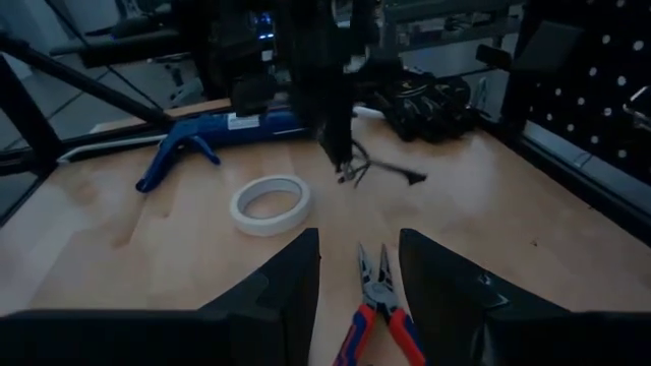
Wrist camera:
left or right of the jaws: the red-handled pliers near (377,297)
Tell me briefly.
Right for the red-handled pliers near (377,297).

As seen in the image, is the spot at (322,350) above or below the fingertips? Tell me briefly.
In the image, the spot at (322,350) is below the fingertips.

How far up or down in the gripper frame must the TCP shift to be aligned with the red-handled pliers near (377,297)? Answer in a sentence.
That's 0.129 meters down, gripper frame.

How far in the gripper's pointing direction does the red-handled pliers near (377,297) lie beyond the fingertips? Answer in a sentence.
I'd say 0.128 meters.

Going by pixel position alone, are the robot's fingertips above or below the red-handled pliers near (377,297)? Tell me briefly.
In the shot, the robot's fingertips are above the red-handled pliers near (377,297).

